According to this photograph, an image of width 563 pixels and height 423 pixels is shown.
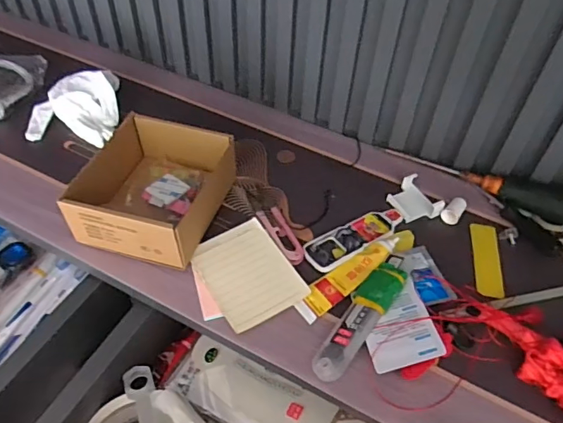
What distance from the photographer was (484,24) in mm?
416

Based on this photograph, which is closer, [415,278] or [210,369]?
[415,278]

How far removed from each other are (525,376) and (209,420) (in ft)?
0.931

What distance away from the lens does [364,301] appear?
0.398 metres

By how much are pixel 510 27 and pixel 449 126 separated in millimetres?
115

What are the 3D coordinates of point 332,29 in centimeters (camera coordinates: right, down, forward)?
(5.2, -18.5, 49.1)

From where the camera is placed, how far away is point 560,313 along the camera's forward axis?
1.403 feet

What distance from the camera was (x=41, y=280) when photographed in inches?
21.00

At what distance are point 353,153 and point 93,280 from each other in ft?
0.997

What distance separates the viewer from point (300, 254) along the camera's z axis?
0.444 m

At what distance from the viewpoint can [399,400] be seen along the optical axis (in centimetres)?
36.8

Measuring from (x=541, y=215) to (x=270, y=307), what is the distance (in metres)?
0.291

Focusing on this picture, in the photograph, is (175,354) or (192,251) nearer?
(192,251)

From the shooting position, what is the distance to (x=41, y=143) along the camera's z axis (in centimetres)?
55.8

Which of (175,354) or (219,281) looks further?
(175,354)

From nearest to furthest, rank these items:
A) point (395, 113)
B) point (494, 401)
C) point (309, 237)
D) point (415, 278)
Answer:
point (494, 401) < point (415, 278) < point (309, 237) < point (395, 113)

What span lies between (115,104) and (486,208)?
1.367 feet

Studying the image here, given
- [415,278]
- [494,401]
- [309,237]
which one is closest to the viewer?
[494,401]

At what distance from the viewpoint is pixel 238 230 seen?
45.4 centimetres

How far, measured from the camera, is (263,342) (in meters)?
0.394

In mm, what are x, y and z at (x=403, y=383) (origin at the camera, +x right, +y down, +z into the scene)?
(95, 133, 374)

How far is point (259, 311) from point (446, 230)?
211 millimetres

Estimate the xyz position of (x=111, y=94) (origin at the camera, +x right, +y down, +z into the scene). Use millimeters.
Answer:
(-192, -131, 544)
